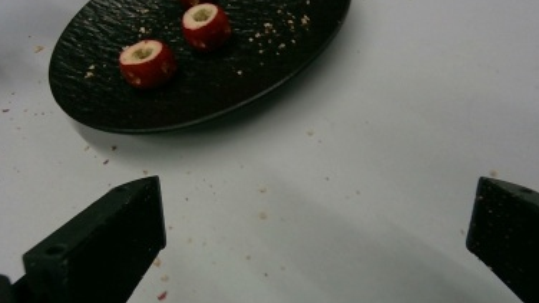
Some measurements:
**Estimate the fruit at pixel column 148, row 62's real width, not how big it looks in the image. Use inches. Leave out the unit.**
1.2

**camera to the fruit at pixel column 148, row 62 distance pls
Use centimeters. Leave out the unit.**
17.6

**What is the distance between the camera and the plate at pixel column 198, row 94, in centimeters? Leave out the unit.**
17.8

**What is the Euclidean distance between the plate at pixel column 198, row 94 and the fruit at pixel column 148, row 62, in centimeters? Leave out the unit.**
3.3

